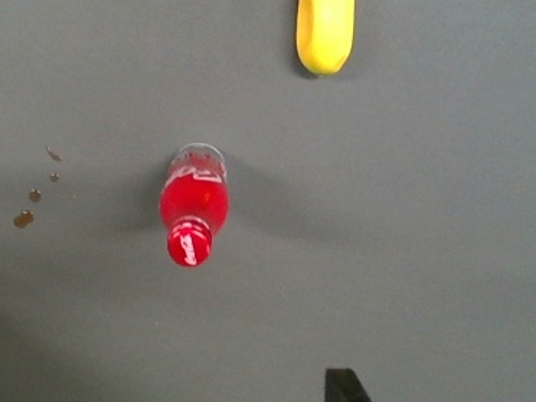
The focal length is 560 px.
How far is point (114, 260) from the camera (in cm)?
55.2
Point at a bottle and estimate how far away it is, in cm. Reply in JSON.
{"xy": [193, 196], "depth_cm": 38.9}
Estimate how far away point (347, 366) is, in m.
0.58
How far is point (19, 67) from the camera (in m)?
0.50
